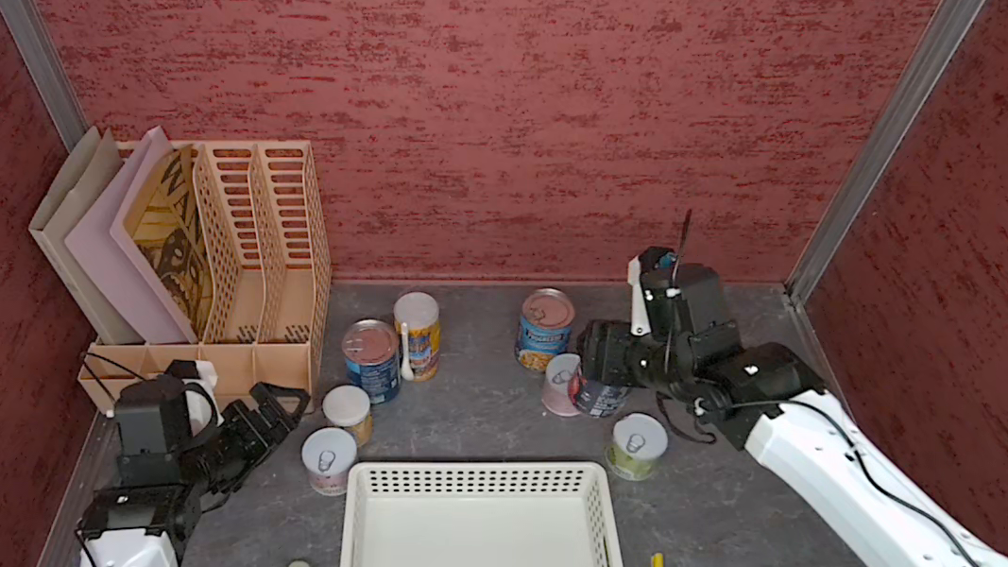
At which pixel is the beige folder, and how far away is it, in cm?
(94, 163), 95.7 cm
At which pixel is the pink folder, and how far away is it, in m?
(106, 243), 0.881 m
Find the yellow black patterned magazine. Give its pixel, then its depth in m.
(170, 221), 1.019 m
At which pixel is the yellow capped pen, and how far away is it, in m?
(659, 560), 0.899 m
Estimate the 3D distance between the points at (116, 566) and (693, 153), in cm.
95.5
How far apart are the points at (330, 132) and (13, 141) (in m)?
0.418
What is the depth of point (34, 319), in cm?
93.9
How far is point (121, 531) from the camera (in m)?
0.554
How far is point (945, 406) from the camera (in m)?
0.921
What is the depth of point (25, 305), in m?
0.923
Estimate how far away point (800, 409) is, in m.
0.518
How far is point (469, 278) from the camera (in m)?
1.266
